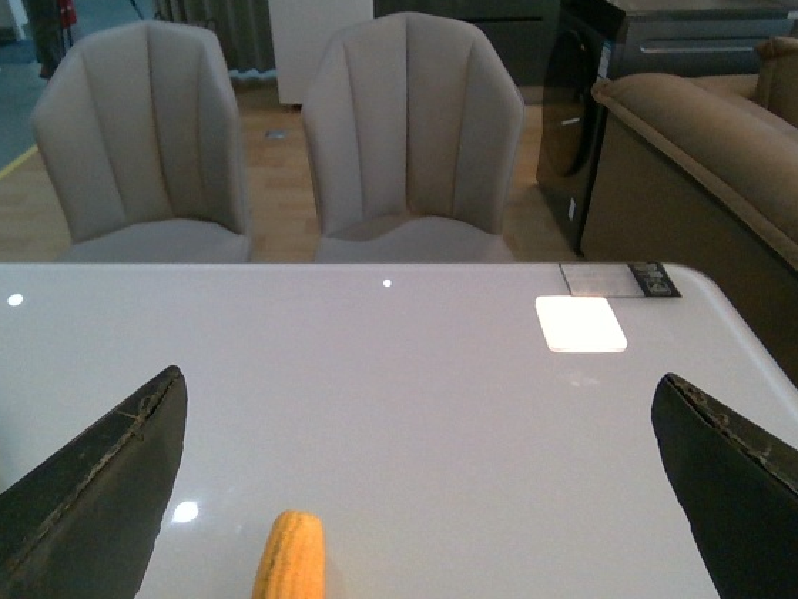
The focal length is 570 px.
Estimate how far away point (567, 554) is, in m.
0.432
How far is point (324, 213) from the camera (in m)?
1.300
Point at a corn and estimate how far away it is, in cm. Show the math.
Location: (291, 571)
Opposite edges: (264, 554), (324, 554)
Size in pixels = 324 - 264 = 60 px
Real size ≈ 4.1 cm
Depth = focal length · real size / size in pixels = 570 · 4.1 / 60 = 39.0 cm
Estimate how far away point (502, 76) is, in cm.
112.9
